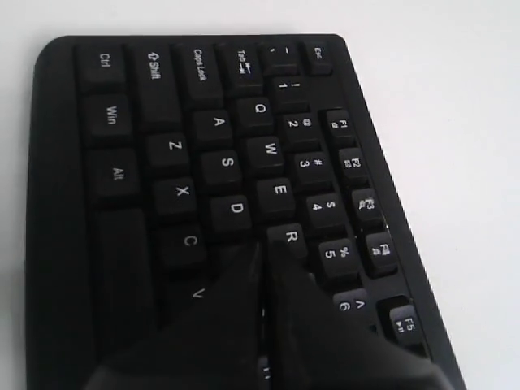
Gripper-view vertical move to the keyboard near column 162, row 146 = Up.
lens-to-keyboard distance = 15.4 cm.
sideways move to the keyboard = Left: 3.8 cm.
